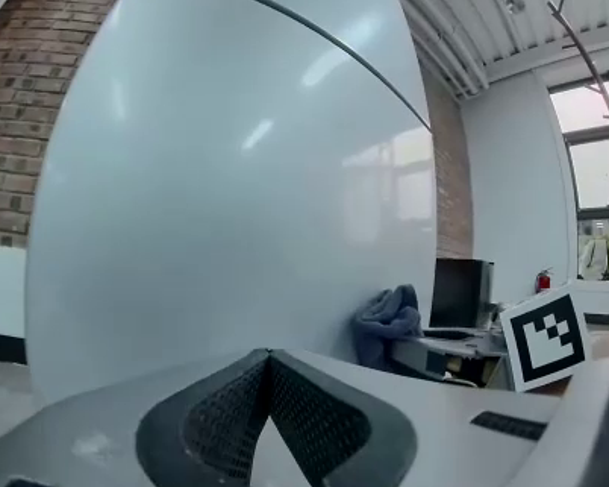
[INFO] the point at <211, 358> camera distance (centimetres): 15.6
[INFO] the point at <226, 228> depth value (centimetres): 16.3
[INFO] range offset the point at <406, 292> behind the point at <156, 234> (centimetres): 11.9
